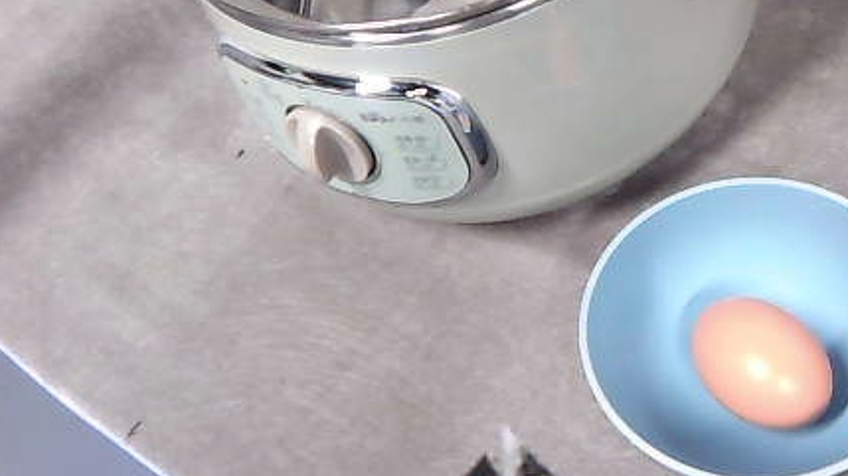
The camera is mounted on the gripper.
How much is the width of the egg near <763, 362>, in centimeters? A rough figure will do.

6 cm

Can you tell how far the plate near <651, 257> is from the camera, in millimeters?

352 mm

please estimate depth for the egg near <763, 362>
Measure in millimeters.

324 mm

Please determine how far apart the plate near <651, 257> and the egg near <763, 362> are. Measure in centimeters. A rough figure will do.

6 cm

